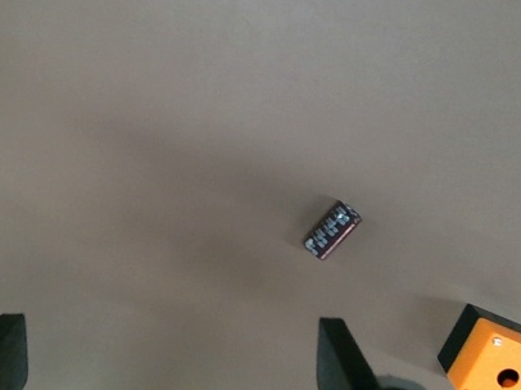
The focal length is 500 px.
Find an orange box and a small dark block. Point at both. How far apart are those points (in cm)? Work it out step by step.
Orange box: at (498, 366), depth ≈ 49.5 cm
Small dark block: at (341, 218), depth ≈ 52.7 cm
Difference in the image plane ≈ 20.9 cm
Depth difference = 52.7 - 49.5 = 3.2 cm
Distance = √(difference in the image plane² + depth difference²) = √(20.9² + 3.2²) = 21.1 cm
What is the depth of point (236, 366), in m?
0.59
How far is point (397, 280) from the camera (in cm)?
55.4
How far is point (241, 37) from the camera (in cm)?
52.4
